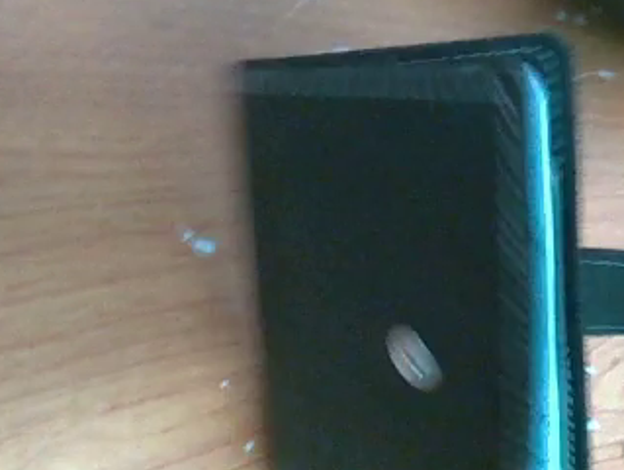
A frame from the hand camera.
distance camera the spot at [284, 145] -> 0.16 metres
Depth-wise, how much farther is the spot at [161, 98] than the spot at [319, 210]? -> 0.03 metres
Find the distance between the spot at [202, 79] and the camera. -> 0.20 metres
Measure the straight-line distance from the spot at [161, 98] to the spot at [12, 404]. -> 0.08 metres
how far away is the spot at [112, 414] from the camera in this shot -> 0.17 metres
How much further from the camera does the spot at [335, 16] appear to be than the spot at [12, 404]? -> 0.06 metres
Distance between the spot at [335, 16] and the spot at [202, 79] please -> 0.05 metres
